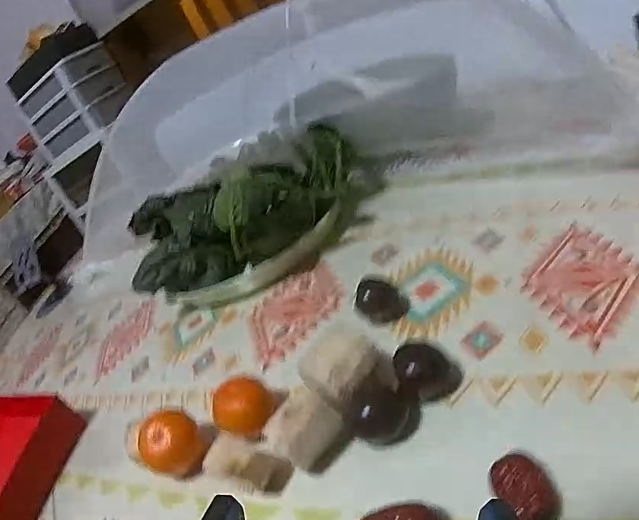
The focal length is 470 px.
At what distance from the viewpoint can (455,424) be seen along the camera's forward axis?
18.7 cm

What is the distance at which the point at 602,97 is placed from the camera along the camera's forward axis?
0.288m

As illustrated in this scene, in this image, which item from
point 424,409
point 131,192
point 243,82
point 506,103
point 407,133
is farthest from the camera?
point 131,192

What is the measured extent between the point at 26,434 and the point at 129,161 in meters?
0.361

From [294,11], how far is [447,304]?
0.377 m

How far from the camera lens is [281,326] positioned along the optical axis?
300mm

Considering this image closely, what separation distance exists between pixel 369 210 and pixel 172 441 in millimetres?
242

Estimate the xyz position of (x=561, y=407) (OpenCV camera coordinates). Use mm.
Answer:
(102, 57, 169)

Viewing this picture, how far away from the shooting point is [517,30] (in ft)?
1.070

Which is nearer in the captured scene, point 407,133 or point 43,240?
point 407,133

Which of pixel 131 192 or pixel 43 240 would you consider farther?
pixel 43 240

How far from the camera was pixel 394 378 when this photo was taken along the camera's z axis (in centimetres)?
20.5

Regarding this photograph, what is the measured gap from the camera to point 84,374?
38.1cm

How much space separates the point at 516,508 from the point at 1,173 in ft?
6.416

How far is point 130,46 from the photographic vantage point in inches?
61.28

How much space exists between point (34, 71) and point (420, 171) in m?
1.552

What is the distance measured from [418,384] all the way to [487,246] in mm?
125

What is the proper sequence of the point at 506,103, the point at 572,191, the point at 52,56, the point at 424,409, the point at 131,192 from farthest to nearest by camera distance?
the point at 52,56, the point at 131,192, the point at 506,103, the point at 572,191, the point at 424,409

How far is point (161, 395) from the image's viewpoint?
11.72 inches

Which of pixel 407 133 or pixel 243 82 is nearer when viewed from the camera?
pixel 407 133

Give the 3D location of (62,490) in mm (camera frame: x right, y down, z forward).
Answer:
(-186, 147, 263)

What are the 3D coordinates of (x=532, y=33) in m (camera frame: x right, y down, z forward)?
(0.159, -0.192, 0.317)

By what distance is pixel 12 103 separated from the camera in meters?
1.685
